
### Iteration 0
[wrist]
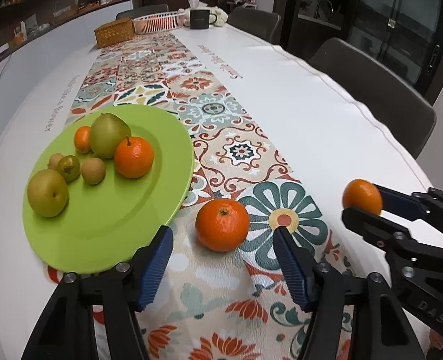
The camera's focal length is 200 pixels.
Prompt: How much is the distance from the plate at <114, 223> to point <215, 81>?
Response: ~11.4 in.


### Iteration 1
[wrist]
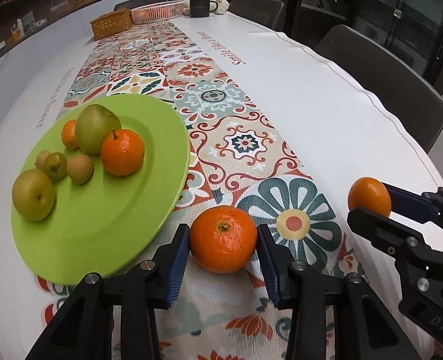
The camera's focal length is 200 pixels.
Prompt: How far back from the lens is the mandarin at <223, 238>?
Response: ~4.0 in.

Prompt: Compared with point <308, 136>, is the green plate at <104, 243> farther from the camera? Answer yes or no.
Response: No.

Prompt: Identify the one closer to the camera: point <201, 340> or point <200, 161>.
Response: Point <201, 340>.


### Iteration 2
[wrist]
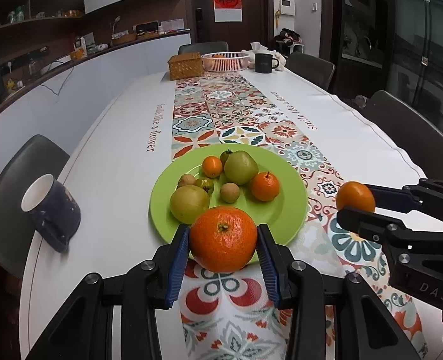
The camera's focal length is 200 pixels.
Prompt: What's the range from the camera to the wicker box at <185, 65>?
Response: ~30.1 in.

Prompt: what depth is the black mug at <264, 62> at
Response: ~31.0 in.

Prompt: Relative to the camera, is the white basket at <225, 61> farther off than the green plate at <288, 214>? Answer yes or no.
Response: Yes.

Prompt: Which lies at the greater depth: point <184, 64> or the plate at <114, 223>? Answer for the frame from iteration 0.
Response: Point <184, 64>.

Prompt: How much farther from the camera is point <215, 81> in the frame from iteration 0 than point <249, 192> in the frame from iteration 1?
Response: 6.3 in.

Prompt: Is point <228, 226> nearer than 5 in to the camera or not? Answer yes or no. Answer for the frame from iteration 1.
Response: Yes.

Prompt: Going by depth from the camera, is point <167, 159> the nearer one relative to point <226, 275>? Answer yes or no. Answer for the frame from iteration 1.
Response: No.

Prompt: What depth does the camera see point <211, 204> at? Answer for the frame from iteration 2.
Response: ~10.7 in.

